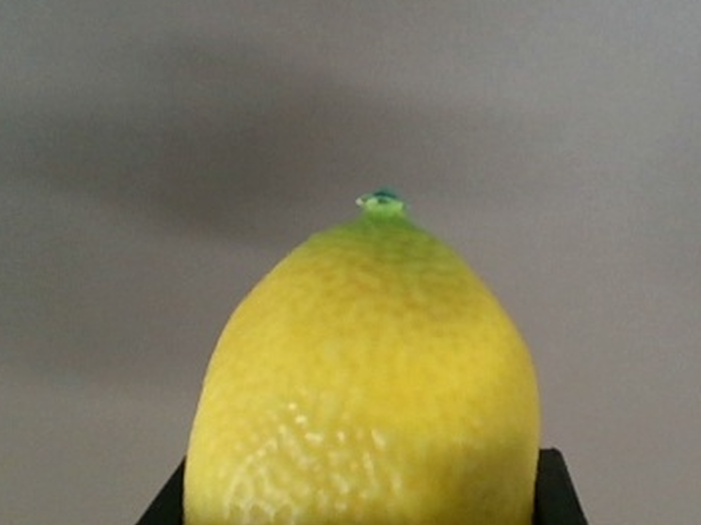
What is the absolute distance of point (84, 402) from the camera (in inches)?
15.51

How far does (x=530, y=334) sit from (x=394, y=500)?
0.242m

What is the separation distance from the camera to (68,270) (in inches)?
14.06

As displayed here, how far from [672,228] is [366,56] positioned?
0.144 metres

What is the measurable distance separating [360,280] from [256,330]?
0.019 m

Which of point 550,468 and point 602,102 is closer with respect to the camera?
point 550,468

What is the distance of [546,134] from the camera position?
0.976 feet

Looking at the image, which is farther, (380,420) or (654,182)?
(654,182)

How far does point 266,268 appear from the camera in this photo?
34.4 centimetres

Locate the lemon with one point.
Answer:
(366, 442)

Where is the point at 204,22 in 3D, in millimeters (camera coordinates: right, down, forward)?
(-55, -91, 293)

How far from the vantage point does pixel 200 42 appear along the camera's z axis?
29.8 cm

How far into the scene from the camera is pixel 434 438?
11.6 centimetres

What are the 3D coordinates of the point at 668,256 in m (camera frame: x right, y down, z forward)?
(0.134, -0.002, 0.317)

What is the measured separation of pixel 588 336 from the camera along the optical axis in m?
0.341

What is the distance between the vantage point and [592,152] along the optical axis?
29.8 centimetres

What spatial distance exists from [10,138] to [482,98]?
0.637 feet
